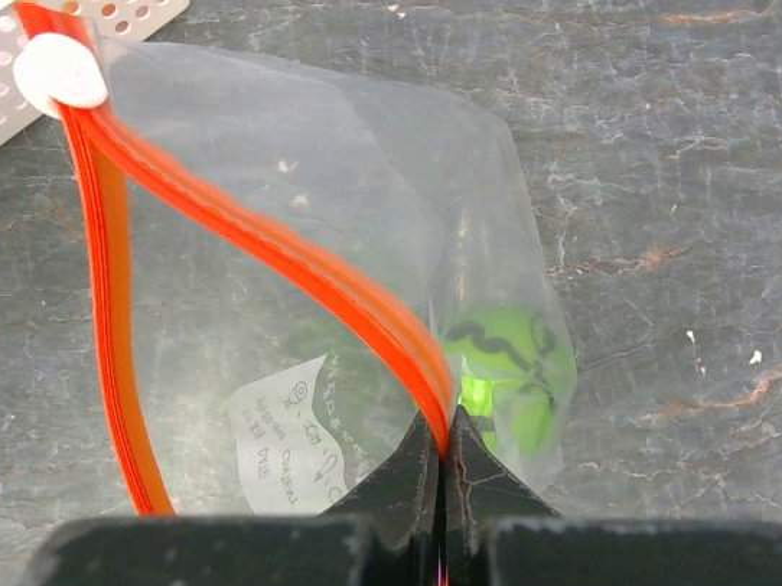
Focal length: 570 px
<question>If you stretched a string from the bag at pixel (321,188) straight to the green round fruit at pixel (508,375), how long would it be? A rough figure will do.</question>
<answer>The real-world distance between the bag at pixel (321,188) and the green round fruit at pixel (508,375) is approximately 17 centimeters.</answer>
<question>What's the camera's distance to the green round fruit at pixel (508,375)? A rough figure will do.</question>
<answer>The distance from the camera to the green round fruit at pixel (508,375) comes out to 35 centimeters.</answer>
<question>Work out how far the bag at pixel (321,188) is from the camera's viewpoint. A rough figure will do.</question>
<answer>From the viewpoint of this photo, the bag at pixel (321,188) is 36 centimeters away.</answer>
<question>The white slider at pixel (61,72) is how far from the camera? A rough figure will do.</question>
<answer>The depth at the white slider at pixel (61,72) is 12 centimeters.</answer>
